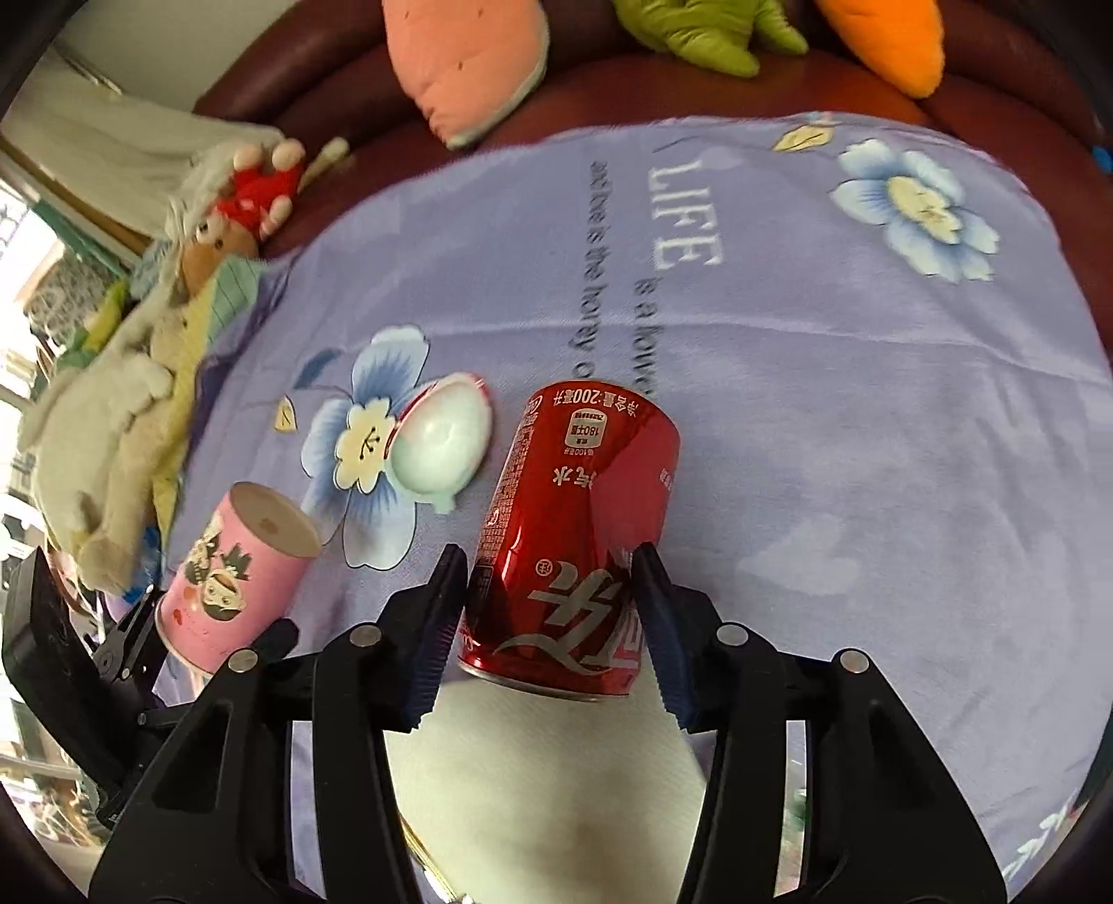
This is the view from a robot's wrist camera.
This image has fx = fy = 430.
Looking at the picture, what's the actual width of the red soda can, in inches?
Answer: 1.7 in
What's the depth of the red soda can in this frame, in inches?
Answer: 4.4 in
